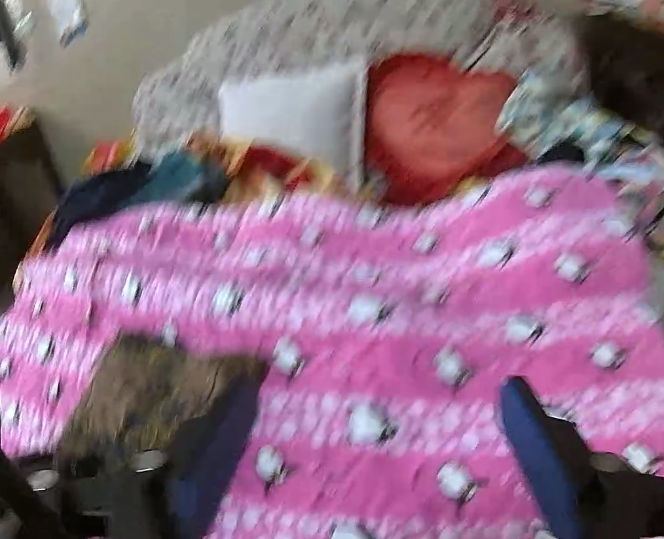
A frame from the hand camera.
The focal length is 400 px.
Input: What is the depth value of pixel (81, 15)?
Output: around 116.8 centimetres
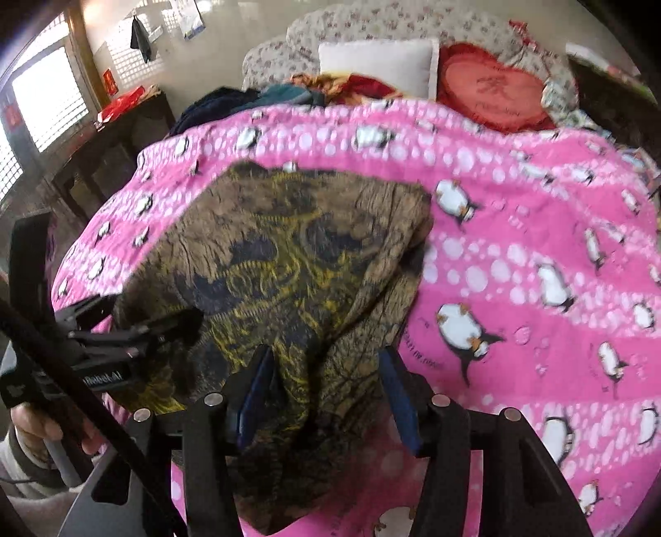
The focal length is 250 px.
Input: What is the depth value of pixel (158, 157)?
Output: around 39.6 centimetres
